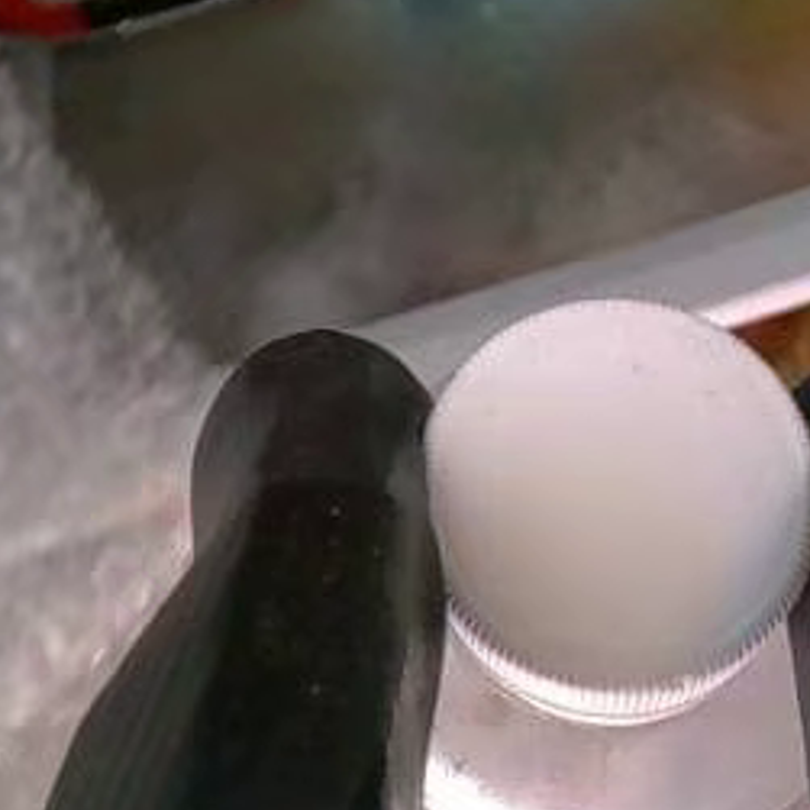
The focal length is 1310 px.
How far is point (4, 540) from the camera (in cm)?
21.3
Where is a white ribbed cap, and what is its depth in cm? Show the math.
Pixel: (614, 446)
Edges: (621, 301), (621, 721)
Size in pixels = 721 - 301 = 420 px
Real size: about 2.9 cm
Distance = focal length * real size / size in pixels = 1310 * 2.9 / 420 = 9.0 cm
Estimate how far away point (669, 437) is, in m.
0.089
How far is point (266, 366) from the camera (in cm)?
9.8
